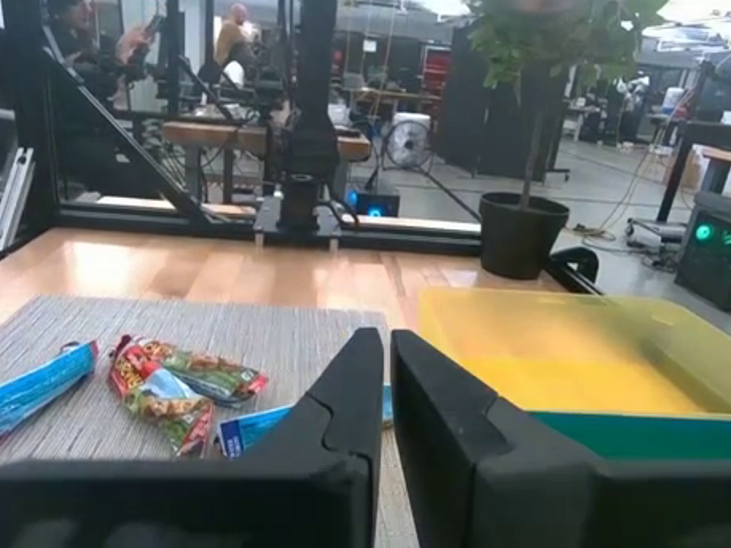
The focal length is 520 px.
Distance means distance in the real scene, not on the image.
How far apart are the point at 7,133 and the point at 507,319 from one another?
2.242ft

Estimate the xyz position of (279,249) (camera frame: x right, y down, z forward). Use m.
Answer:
(-0.123, -0.035, 0.727)

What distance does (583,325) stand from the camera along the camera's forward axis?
50.5 cm

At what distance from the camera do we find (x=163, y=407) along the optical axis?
333 mm

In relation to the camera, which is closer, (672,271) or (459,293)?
(459,293)

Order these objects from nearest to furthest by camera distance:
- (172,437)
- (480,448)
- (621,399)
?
(480,448)
(172,437)
(621,399)

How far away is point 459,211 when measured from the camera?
13.317 ft

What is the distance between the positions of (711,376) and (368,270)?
0.383 meters

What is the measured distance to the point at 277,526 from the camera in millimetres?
35

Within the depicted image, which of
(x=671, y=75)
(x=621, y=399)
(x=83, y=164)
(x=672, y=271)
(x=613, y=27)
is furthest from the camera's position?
(x=671, y=75)

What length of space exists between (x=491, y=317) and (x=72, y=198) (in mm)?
612

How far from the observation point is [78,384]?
0.375 m

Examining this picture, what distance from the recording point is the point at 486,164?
510.9 cm

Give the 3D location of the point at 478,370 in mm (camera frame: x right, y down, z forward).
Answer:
(102, 87, 471)

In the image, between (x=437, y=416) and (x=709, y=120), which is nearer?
(x=437, y=416)

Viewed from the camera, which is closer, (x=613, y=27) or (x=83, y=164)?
(x=613, y=27)

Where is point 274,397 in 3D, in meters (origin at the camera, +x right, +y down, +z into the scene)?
(-0.070, 0.095, 0.394)

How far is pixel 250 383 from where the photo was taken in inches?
14.81

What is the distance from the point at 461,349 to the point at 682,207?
4.835 metres

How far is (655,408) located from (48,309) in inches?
21.94

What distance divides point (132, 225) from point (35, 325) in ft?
0.960

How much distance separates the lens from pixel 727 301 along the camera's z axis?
322.8 cm

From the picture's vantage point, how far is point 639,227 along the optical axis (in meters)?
4.211
